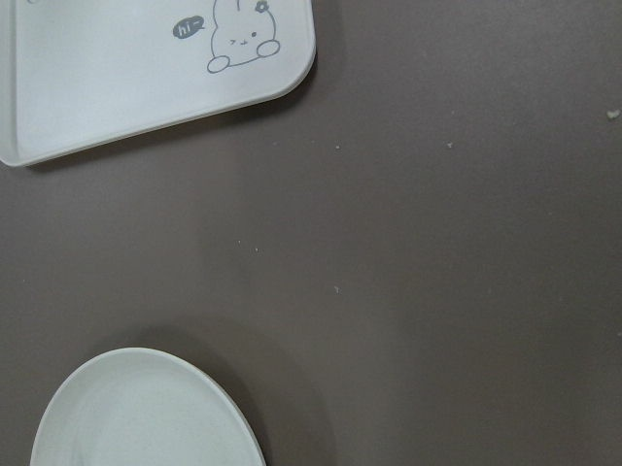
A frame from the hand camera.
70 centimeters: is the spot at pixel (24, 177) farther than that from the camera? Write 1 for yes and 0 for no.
0

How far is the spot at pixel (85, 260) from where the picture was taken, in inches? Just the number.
14.4

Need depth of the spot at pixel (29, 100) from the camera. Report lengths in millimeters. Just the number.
404

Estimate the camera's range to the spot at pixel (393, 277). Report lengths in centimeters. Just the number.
27.7

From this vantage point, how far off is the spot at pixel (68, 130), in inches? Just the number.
15.0

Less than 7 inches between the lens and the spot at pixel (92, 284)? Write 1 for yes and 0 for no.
0

